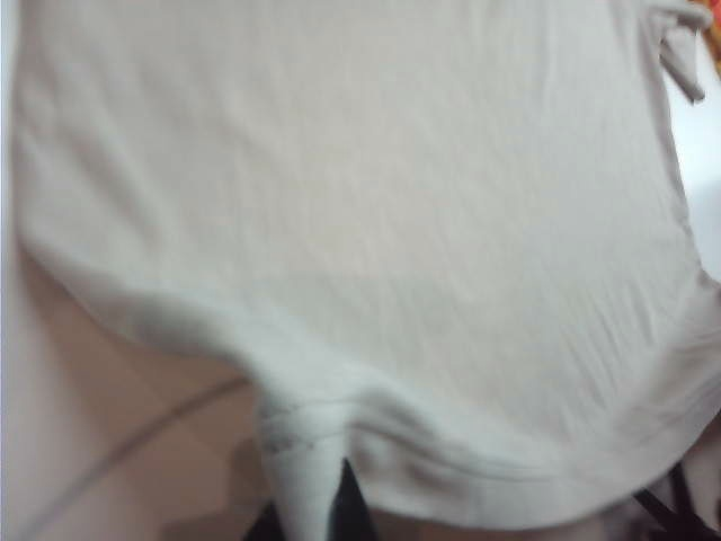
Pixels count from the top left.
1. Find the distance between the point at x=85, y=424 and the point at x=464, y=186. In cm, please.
About 20.6 centimeters.
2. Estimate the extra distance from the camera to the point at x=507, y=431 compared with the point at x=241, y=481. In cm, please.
7.1 centimeters.
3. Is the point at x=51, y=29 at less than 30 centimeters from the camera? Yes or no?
Yes.
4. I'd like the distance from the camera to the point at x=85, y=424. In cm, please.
The camera is 14.7 centimeters from the point at x=85, y=424.
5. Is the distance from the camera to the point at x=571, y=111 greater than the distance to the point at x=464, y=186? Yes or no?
Yes.
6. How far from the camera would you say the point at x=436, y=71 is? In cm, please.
Looks like 27.8 centimeters.
